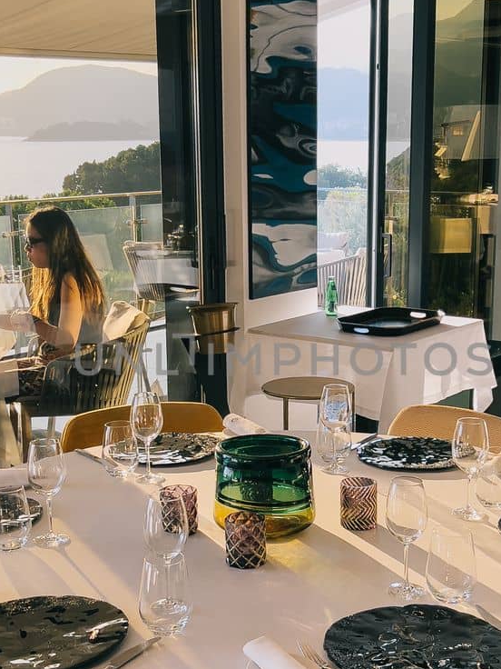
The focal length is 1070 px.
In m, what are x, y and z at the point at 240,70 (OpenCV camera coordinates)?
(-0.05, -1.21, 4.95)

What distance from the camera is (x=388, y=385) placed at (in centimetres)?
466

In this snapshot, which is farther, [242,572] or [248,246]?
[248,246]

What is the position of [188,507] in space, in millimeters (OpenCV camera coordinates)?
(-132, 370, 2287)

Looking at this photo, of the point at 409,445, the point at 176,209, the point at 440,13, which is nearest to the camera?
the point at 409,445

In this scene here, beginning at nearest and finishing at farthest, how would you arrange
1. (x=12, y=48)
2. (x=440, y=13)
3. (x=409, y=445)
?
1. (x=409, y=445)
2. (x=12, y=48)
3. (x=440, y=13)

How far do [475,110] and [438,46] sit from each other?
2.21 feet

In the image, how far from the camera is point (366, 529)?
2289 mm

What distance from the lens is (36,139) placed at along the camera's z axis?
4.14 metres

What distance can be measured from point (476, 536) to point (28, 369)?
2435 mm

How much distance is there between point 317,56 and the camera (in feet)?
17.7

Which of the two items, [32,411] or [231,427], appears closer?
[231,427]

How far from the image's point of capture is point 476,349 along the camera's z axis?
17.1 ft

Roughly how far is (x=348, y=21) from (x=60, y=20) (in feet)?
7.80

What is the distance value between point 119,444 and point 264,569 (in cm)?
62

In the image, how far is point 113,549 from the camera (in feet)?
7.26

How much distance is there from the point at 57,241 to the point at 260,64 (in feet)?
4.71

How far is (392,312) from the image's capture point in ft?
16.9

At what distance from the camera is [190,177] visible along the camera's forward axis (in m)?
4.90

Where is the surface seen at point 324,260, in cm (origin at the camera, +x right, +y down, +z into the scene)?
(44, -44, 633)

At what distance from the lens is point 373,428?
4998mm

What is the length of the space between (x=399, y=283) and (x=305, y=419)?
194 centimetres

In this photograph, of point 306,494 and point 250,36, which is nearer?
point 306,494
